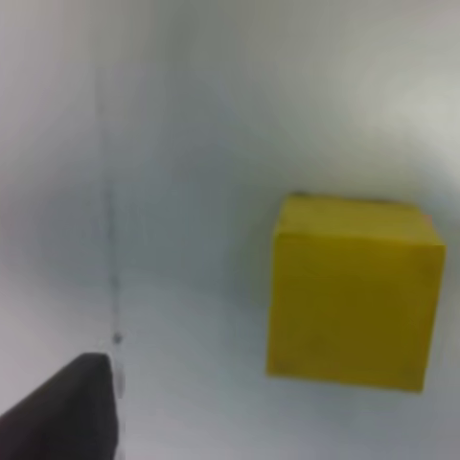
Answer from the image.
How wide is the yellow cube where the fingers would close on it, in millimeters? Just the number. 43
